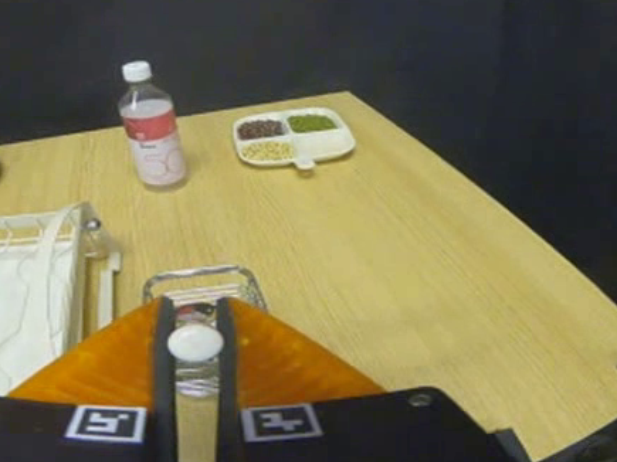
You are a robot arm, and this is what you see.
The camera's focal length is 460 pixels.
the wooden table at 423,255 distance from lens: 16.7 inches
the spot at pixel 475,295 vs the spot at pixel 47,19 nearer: the spot at pixel 475,295
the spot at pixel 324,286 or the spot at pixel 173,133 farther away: the spot at pixel 173,133
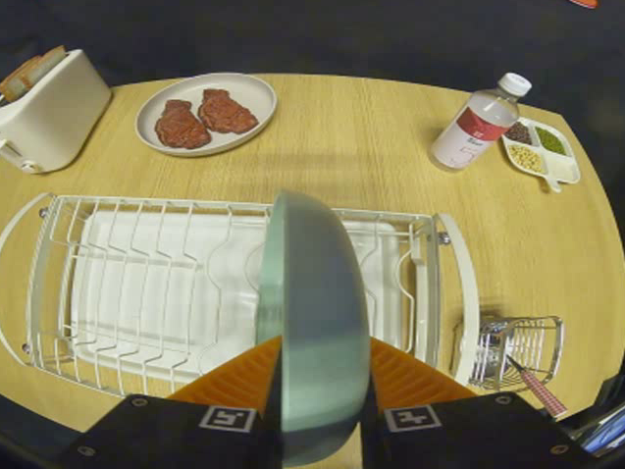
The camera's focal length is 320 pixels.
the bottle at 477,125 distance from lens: 11.5 inches
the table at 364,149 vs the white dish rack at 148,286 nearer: the white dish rack
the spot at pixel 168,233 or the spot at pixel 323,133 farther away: the spot at pixel 323,133
